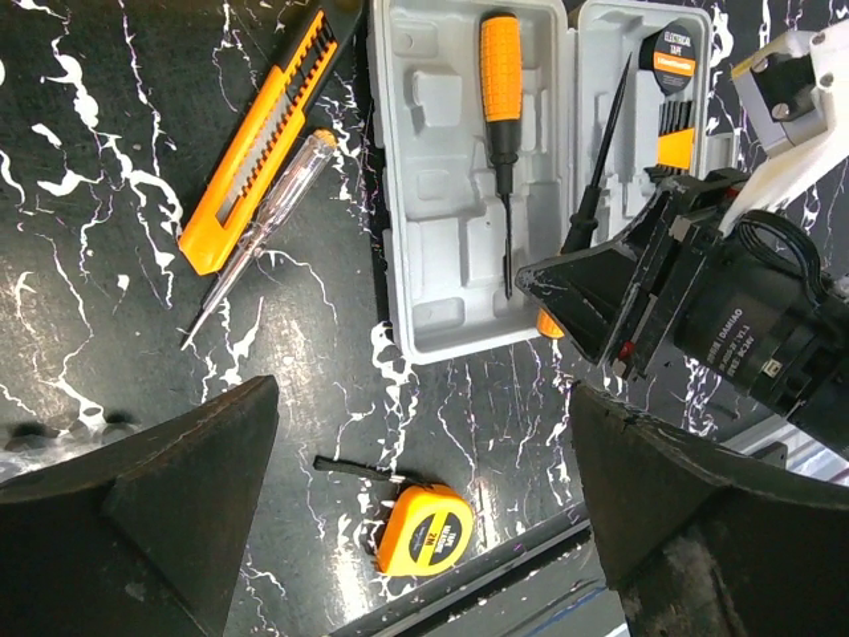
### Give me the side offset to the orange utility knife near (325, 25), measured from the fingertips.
4.7 centimetres left.

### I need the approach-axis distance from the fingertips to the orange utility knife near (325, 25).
18.5 centimetres along the approach axis.

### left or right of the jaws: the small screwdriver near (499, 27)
Right!

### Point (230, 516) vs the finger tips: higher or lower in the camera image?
Point (230, 516) is lower in the camera image.

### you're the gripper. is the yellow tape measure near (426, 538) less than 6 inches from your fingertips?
No.

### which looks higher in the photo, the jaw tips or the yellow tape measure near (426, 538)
In the photo, the jaw tips appear higher than the yellow tape measure near (426, 538).

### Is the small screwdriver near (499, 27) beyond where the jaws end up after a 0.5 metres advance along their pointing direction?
No.

